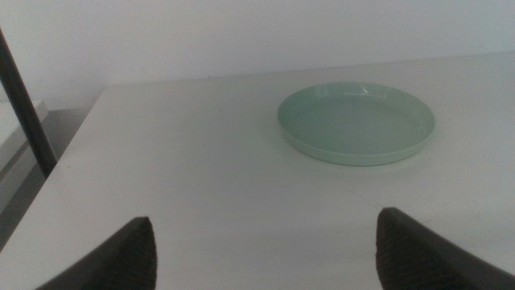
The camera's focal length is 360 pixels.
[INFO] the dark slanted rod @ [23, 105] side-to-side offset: left 0.25 m
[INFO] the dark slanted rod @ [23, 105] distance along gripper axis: 0.29 m
